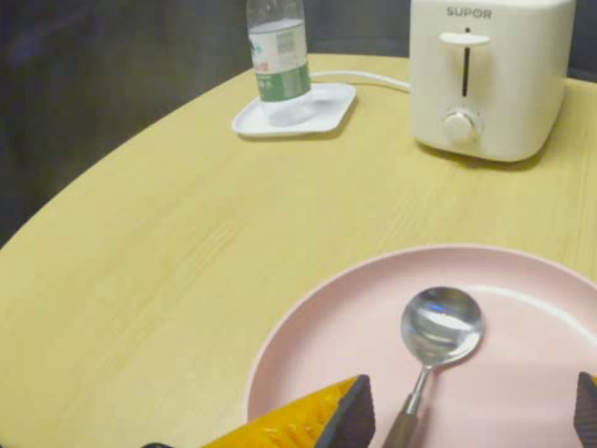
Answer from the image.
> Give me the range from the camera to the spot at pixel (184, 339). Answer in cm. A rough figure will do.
Estimated at 27 cm.
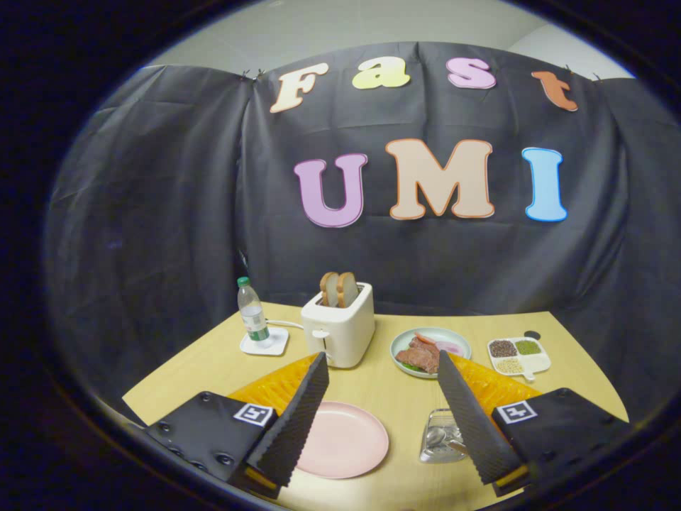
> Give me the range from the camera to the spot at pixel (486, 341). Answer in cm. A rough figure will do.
Estimated at 51 cm.
